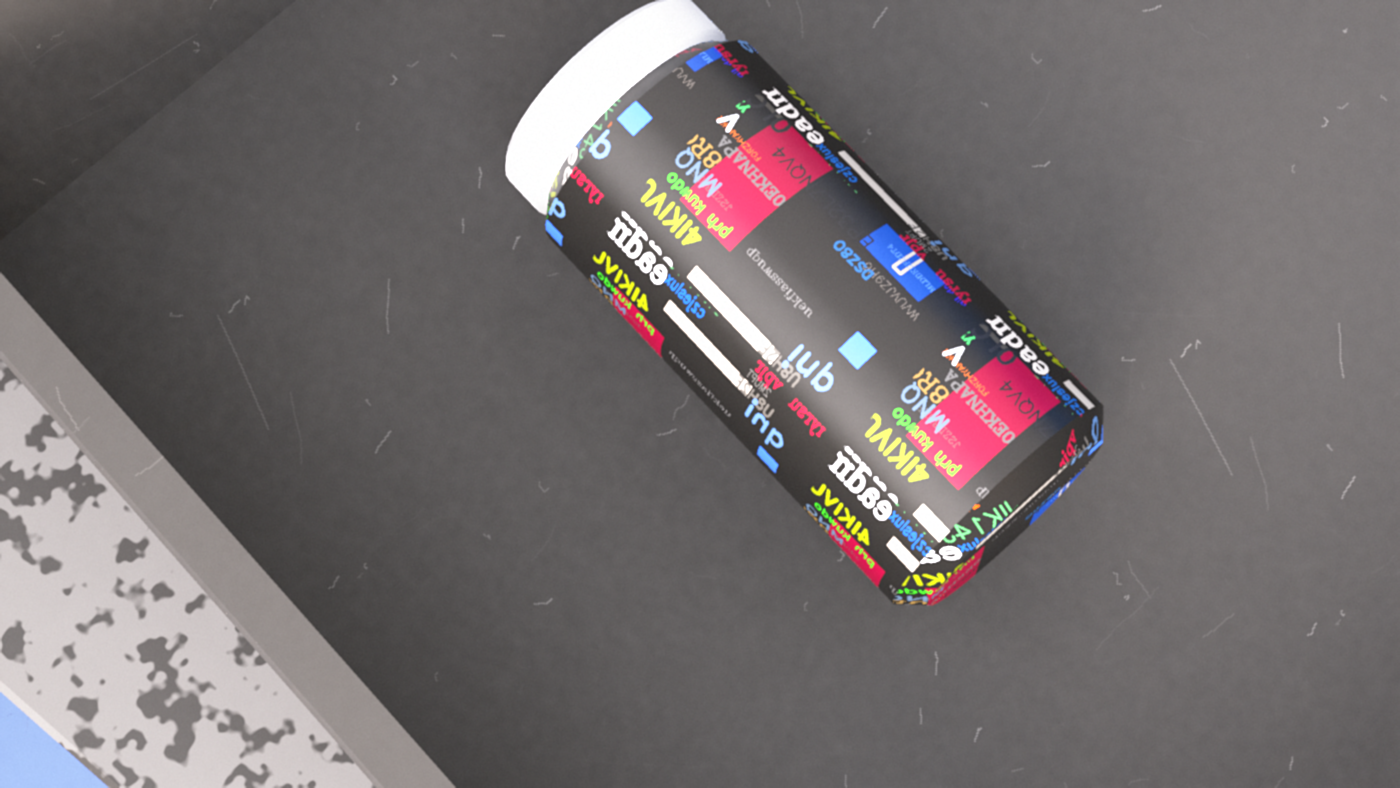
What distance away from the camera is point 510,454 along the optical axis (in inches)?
28.92

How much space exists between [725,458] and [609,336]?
0.144 feet

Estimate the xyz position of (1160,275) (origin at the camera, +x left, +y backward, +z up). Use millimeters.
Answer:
(-119, -747, 30)

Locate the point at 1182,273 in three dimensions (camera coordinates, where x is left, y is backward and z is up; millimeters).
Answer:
(-124, -747, 31)

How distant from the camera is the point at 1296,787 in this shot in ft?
2.33

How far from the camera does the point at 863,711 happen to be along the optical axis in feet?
2.35

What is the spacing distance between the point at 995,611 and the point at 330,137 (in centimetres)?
21.2

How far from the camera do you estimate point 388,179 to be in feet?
2.48

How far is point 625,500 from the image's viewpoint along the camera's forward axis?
0.73 meters

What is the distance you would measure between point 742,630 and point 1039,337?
0.353 feet

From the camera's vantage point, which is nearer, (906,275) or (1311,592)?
(906,275)

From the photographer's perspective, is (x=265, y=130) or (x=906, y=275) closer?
(x=906, y=275)

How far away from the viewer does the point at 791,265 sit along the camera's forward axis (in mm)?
676

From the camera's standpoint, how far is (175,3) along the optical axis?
0.72 metres

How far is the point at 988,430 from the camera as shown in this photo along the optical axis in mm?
664

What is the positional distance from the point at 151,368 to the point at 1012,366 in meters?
0.22

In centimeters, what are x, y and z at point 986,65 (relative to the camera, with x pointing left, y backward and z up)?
(-7.5, -76.3, 8.6)

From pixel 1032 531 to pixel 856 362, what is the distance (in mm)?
86

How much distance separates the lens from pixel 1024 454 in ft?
2.17

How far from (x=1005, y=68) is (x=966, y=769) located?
0.608ft
